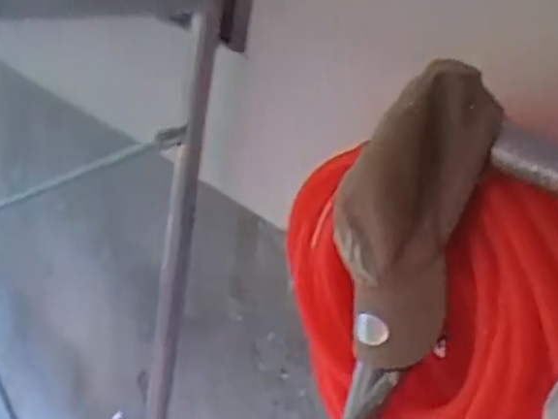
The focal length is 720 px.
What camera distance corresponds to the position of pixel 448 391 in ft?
2.47

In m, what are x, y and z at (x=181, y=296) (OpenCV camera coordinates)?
(-0.238, 0.211, 1.753)

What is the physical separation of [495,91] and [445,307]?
0.23 metres

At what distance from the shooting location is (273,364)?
1768 mm

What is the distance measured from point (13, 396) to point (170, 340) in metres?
1.02

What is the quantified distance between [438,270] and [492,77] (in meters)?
0.20

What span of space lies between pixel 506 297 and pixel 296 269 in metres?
0.38

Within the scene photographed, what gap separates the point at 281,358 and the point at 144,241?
1.505 feet

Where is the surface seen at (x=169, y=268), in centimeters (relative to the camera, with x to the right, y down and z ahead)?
(-25.3, 13.5, 165.1)

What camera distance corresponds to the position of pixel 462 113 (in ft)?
2.40

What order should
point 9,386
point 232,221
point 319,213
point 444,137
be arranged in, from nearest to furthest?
point 444,137, point 319,213, point 232,221, point 9,386

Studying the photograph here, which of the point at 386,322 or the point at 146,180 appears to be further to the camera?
the point at 146,180

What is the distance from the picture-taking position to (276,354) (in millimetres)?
1741

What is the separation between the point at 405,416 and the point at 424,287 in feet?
0.62

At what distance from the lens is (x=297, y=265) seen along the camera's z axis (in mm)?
975

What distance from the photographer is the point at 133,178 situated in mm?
1315

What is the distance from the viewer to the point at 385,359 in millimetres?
735

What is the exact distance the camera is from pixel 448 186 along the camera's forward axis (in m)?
0.79

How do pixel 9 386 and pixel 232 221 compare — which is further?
pixel 9 386

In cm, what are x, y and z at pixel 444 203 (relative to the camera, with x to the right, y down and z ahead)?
(18.2, -0.7, 80.0)

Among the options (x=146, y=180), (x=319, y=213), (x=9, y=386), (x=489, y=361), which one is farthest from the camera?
(x=9, y=386)

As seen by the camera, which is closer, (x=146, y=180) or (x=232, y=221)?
(x=146, y=180)

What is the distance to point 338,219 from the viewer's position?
71.2cm
